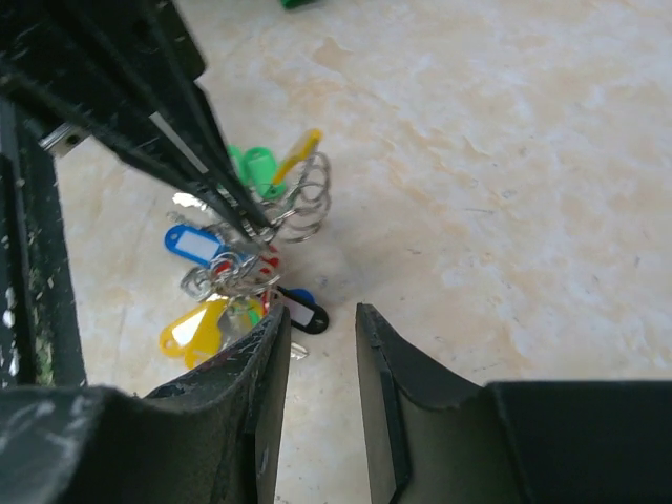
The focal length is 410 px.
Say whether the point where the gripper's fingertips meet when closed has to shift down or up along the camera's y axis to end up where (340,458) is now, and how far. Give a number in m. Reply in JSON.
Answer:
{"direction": "down", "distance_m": 0.097}

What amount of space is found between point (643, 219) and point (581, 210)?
0.132 ft

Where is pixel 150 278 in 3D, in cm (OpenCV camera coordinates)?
(-12.9, 1.6, 28.5)

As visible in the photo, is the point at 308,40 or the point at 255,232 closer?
the point at 255,232

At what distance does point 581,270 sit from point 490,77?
0.169 m

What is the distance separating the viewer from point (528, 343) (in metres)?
0.252

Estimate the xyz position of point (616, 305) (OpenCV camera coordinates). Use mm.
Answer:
(177, 31, 256)

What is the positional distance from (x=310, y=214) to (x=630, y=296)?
0.214 m

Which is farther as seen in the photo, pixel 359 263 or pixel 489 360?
pixel 359 263

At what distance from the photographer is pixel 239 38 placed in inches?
14.32

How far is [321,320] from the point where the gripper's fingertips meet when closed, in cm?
11.5

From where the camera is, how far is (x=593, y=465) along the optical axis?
0.099ft

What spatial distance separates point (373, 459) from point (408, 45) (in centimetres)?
33.7

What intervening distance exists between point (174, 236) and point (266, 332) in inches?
8.08

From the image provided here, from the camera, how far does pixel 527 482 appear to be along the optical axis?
3.3 centimetres

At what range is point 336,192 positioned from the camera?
0.982ft

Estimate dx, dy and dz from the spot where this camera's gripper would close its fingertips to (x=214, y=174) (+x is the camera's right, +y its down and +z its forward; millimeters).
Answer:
(-43, -51, 8)

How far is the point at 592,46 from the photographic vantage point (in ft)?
1.092

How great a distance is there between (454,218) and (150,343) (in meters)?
0.220

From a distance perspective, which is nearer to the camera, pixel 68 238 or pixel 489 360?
pixel 489 360

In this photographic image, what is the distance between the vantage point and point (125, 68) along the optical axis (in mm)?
131

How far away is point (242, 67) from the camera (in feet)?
1.150

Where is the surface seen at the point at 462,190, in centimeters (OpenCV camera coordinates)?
(9.0, -4.6, 29.3)

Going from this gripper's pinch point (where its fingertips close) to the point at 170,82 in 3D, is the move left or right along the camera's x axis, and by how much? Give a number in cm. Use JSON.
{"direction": "left", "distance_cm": 5.2}

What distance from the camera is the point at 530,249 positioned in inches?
10.77

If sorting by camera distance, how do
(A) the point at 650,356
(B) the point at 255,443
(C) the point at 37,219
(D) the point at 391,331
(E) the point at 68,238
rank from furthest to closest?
(C) the point at 37,219 → (E) the point at 68,238 → (A) the point at 650,356 → (D) the point at 391,331 → (B) the point at 255,443

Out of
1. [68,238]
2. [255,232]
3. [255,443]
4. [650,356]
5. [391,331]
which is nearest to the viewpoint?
[255,443]
